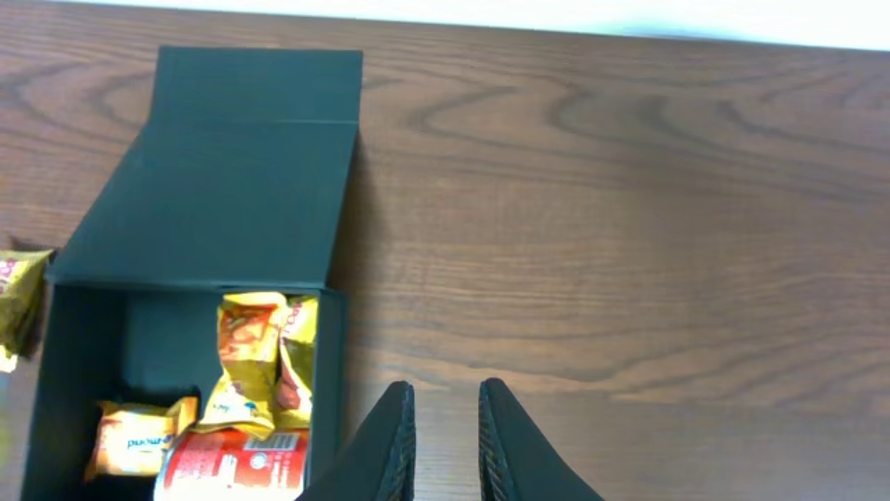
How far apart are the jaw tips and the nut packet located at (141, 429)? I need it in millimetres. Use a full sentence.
The gap between the jaw tips and the nut packet located at (141, 429) is about 367 millimetres.
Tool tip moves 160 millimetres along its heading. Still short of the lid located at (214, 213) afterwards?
yes
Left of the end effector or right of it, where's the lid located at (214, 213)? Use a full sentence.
To bring the tool in line with the lid located at (214, 213), nudge it left.
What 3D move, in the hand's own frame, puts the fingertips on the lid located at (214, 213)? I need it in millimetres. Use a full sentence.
Measured from the fingertips in the gripper frame, the lid located at (214, 213) lies 182 millimetres to the left, 52 millimetres down and 264 millimetres forward.
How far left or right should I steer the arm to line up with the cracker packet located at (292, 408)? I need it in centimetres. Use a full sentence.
I need to move sideways to line up with the cracker packet located at (292, 408), and the move is 11.7 centimetres to the left.
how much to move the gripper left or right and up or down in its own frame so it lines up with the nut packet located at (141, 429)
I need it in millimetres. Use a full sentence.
The alignment correction needed for the nut packet located at (141, 429) in the gripper's frame is 238 millimetres to the left and 206 millimetres down.
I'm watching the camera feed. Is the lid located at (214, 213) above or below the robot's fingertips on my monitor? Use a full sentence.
In the camera image, the lid located at (214, 213) is above the robot's fingertips.
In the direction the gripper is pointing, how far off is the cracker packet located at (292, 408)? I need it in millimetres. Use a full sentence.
Looking down the gripper's axis, the fingertips are behind the cracker packet located at (292, 408) by 194 millimetres.
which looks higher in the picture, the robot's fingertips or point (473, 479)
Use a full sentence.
The robot's fingertips are higher in the picture.
